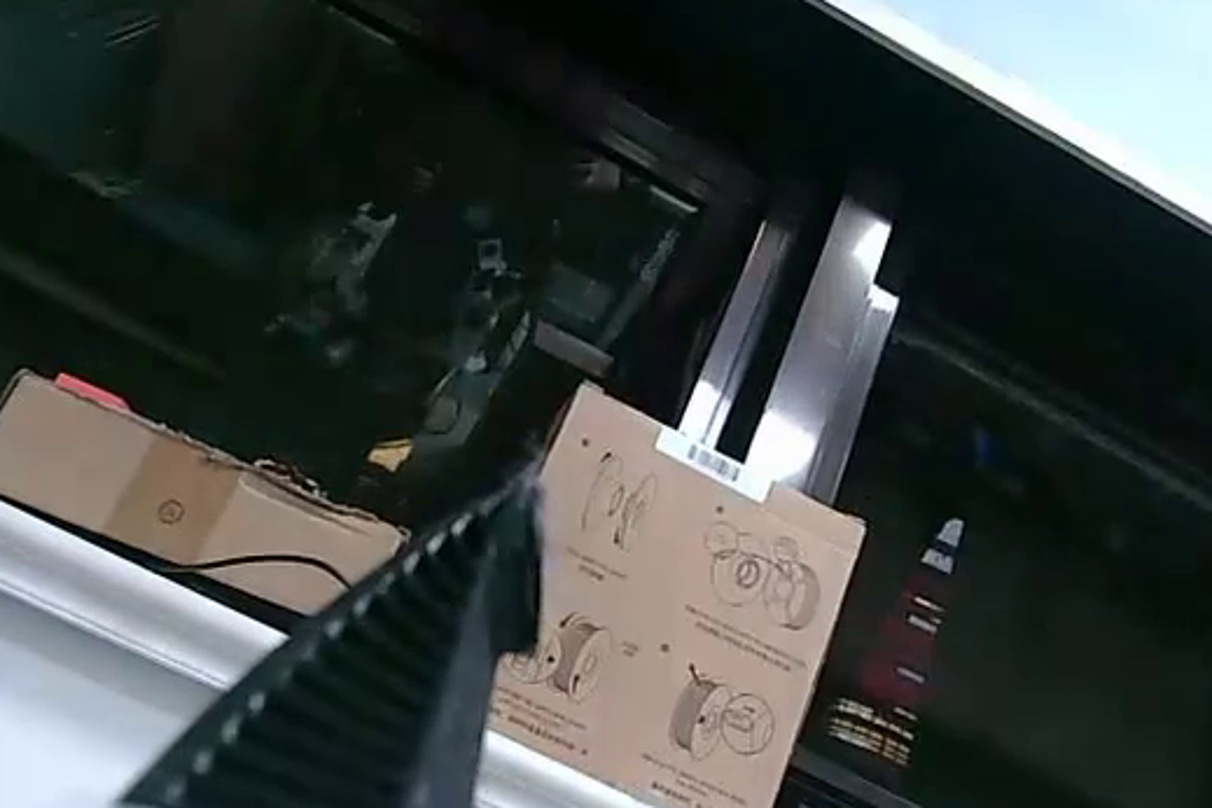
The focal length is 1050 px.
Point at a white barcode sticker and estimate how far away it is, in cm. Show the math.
Position in the image: (711, 463)
Edges: (659, 435), (766, 492)
Span in pixels = √((766 − 659)² + (492 − 435)²) = 121 px
Real span ≈ 7.2 cm
Depth = focal length × real span ÷ span in pixels = 1050 × 7.2 ÷ 121 = 62.5 cm
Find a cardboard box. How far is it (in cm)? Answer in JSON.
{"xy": [697, 580], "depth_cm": 58.3}
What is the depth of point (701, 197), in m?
0.81
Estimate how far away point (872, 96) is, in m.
0.73
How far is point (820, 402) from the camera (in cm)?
69.6
